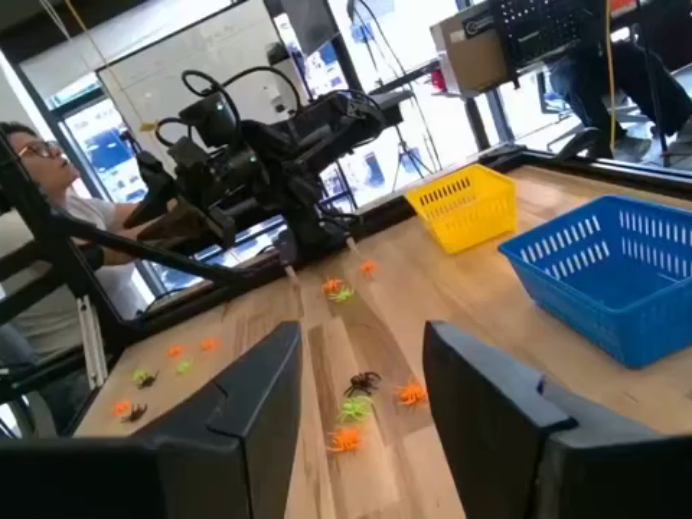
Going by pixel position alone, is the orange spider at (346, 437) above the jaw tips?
no
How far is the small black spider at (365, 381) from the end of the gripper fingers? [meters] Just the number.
0.325
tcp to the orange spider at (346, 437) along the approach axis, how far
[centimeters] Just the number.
19.8
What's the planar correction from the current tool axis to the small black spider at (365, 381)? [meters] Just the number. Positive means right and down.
(0.024, 0.192)
